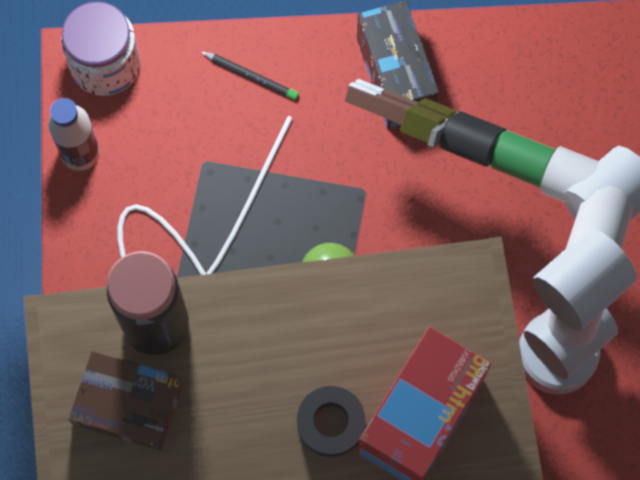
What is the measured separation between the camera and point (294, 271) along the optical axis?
150.4cm

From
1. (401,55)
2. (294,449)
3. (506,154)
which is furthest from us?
(401,55)

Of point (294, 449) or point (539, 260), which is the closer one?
point (294, 449)

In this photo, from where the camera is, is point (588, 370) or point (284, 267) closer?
point (284, 267)

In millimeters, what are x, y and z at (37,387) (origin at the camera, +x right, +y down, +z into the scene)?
(-260, 136, 1471)

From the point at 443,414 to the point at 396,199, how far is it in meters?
0.560

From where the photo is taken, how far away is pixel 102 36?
6.148ft

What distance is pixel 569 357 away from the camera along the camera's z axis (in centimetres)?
171.4

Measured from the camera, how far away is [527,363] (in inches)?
71.64

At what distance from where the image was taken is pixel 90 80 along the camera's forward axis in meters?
1.907

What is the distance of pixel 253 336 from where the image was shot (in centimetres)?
148.6

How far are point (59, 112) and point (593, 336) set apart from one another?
64.3 cm

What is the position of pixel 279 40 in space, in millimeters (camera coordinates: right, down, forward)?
(-50, -246, 1977)

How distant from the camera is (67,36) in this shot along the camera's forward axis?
1874 mm

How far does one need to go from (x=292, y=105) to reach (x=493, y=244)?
20.08 inches

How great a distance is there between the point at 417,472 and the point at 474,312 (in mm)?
186

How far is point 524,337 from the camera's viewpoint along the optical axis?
5.786 feet
